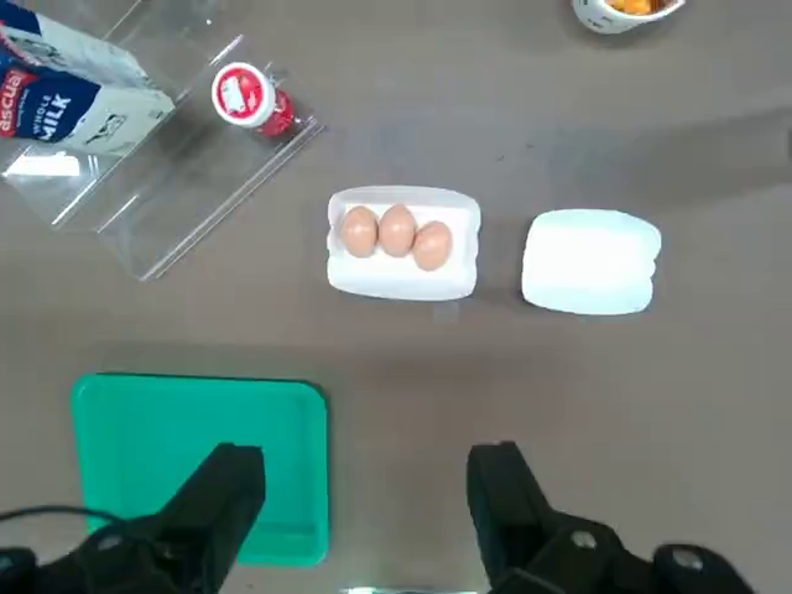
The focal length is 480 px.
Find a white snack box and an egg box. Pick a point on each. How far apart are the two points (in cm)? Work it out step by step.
White snack box: at (590, 261), depth: about 53.9 cm
Egg box: at (404, 244), depth: about 54.1 cm
Offset in the image plane: about 21.2 cm
Depth offset = 54.1 - 53.9 = 0.2 cm
Total distance = sqrt(offset in the image plane^2 + depth offset^2) = sqrt(21.2^2 + 0.2^2) = 21.2 cm
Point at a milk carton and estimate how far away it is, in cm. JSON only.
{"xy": [69, 99], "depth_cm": 35.3}
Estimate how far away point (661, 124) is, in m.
0.527
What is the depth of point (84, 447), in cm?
63.0
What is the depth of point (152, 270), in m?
0.594
